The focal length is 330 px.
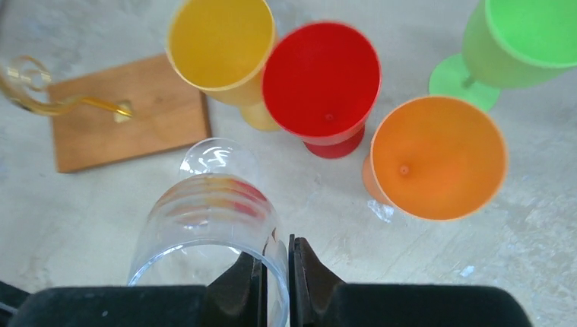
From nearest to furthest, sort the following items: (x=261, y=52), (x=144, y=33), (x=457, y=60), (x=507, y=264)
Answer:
(x=261, y=52) < (x=507, y=264) < (x=457, y=60) < (x=144, y=33)

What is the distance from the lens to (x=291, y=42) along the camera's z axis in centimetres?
24.0

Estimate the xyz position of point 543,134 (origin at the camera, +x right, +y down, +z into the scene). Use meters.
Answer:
(0.273, -0.031, 0.355)

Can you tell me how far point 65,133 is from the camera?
16.77 inches

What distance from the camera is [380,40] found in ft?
1.286

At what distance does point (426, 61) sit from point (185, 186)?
336 millimetres

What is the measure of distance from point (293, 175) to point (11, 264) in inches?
16.41

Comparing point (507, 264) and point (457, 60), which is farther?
point (457, 60)

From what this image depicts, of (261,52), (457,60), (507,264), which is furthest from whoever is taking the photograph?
(457,60)

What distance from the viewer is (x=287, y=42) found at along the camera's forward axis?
0.239m

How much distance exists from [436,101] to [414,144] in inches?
2.91

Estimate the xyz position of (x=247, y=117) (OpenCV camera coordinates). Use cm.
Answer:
(-5.0, -5.6, 40.5)

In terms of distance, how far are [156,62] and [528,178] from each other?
1.479 ft

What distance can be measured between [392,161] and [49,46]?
0.491 m

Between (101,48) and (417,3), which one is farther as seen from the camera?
(101,48)

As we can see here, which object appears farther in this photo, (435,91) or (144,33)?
(144,33)

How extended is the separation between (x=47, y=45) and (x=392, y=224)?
52.6 centimetres

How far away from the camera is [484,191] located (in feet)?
0.713

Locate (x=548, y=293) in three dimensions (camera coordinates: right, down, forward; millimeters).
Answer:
(271, 136, 339)

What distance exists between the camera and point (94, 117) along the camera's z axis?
421mm

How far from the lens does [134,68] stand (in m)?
0.419

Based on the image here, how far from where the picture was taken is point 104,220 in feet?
1.406

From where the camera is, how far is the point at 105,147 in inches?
16.33
